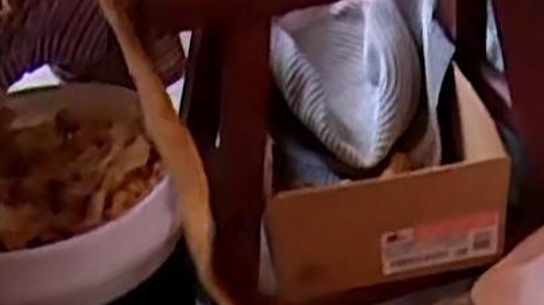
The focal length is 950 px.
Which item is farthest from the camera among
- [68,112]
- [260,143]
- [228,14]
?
[68,112]

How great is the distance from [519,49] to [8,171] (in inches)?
19.83

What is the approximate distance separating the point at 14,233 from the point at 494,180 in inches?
15.97

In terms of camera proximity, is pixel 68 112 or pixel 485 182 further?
pixel 68 112

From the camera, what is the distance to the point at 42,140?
845mm

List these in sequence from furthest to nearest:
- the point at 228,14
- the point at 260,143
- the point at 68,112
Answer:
the point at 68,112 → the point at 260,143 → the point at 228,14

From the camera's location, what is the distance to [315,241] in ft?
2.745

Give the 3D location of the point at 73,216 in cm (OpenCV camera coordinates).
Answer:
(-17.1, 5.5, 83.6)

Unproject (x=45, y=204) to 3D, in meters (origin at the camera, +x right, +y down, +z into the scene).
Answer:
(-0.196, 0.045, 0.841)

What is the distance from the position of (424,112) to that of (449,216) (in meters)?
0.177

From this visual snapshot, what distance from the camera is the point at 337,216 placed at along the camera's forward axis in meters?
0.819

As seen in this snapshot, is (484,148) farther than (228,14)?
Yes

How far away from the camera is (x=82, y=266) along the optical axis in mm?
770

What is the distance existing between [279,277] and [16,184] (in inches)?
9.58

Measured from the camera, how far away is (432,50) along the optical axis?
3.161ft

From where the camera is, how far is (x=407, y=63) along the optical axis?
988 mm

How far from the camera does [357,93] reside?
3.425 ft

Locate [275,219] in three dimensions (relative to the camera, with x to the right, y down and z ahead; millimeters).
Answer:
(3, 57, 820)

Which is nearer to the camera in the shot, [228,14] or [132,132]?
[228,14]

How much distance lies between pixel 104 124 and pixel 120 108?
24 millimetres

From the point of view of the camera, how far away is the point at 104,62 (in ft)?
3.260

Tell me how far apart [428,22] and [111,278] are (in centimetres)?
41.2

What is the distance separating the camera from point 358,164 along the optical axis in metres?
0.976
